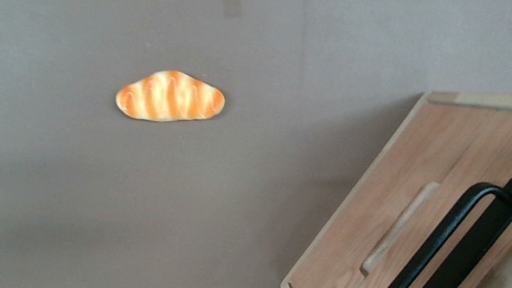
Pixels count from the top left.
At full length, the small striped bread roll at (x=170, y=99) measures close to 13.3 cm.
The breadth of the small striped bread roll at (x=170, y=99) is about 6.1 cm.
The distance separating the small striped bread roll at (x=170, y=99) and the handle at (x=439, y=269) is roughly 34.5 cm.
